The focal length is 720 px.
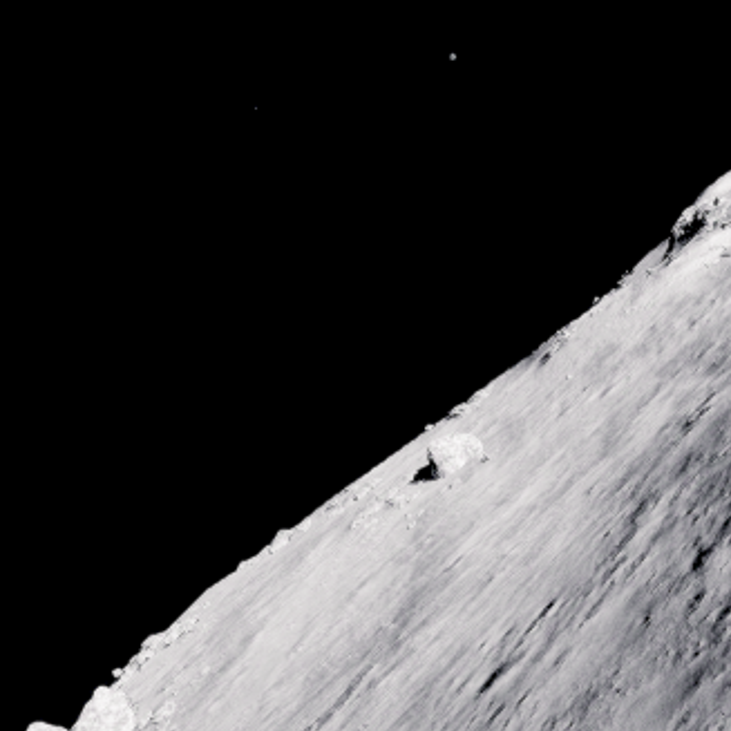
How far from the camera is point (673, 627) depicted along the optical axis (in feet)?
36.3

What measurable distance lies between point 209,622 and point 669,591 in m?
38.2

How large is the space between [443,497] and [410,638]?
14.8 metres

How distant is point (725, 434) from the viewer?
17950mm

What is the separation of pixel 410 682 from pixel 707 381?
1456cm

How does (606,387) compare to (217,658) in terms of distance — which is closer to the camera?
(606,387)

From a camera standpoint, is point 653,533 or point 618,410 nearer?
point 653,533

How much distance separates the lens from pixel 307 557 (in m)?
44.2

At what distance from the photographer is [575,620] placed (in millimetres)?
14672

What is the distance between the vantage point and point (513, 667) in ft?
49.4

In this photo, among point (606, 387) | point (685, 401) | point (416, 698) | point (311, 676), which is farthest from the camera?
point (606, 387)

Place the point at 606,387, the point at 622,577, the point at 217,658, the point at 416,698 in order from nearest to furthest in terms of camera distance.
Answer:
the point at 622,577, the point at 416,698, the point at 606,387, the point at 217,658

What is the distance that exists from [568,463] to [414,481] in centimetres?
1713

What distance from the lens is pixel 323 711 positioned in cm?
2319

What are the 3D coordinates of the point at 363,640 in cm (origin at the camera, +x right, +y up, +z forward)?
(-6, -1093, 2702)

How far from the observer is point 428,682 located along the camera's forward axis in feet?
60.9

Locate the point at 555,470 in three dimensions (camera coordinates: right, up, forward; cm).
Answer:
(800, -455, 2899)

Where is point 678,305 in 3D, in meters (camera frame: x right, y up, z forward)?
(18.59, 3.33, 41.49)

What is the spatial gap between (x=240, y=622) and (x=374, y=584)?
40.9 feet

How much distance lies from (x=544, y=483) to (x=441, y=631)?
908cm

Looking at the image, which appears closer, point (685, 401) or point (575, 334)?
point (685, 401)

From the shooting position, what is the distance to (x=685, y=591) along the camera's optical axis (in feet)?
39.0

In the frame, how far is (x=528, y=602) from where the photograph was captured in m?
18.1
